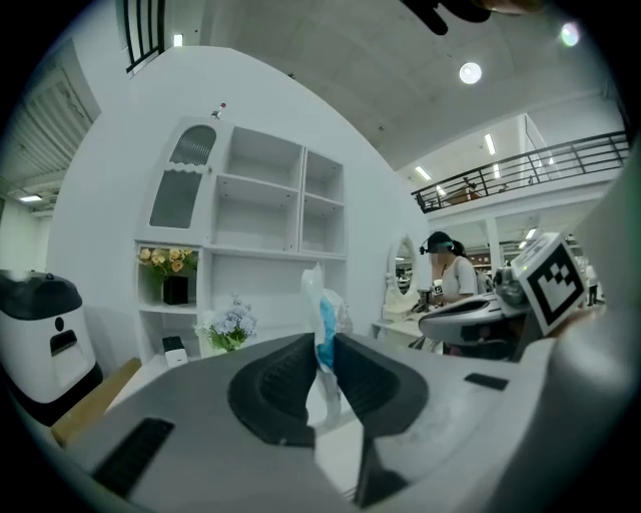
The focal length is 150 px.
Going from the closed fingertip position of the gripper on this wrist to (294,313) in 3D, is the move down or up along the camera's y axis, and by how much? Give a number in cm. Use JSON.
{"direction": "down", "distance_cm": 29.0}

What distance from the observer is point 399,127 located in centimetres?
360.1

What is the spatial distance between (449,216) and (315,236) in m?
4.035

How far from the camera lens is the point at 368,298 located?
3.976 ft

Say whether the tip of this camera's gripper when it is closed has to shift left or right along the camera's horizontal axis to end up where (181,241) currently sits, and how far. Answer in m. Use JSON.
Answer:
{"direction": "left", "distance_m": 0.530}

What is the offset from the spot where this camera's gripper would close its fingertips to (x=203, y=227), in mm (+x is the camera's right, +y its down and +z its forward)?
(-465, -171, 380)

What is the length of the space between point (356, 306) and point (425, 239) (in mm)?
1547

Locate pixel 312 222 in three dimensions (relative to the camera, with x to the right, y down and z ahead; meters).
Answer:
(-0.061, -0.240, 1.003)

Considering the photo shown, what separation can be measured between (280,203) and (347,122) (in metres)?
1.368

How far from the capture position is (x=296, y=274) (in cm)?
93.5

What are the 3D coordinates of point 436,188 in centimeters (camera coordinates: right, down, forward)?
(327.5, -199.6, 349.7)

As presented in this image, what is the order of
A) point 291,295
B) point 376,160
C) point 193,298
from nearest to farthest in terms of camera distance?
point 193,298 < point 291,295 < point 376,160

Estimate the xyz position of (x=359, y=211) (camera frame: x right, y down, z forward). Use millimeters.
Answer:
(312, -391, 1219)

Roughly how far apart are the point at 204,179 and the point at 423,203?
4948 millimetres

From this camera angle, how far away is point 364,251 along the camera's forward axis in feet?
3.993

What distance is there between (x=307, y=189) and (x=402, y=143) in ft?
16.602

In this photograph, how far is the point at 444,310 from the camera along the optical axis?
0.533 feet

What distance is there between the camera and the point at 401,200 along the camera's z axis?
163.1 cm

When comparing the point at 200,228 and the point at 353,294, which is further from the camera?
the point at 353,294

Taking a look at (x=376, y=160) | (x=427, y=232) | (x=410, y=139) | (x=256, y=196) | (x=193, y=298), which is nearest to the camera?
(x=193, y=298)

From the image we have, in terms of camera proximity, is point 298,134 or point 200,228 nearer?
point 200,228

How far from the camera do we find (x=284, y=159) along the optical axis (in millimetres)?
840

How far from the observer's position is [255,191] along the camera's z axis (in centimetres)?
69.1

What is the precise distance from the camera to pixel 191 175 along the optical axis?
0.461 meters

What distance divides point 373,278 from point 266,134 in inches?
49.84

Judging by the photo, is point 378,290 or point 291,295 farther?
point 378,290

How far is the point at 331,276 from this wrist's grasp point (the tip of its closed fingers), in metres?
0.847
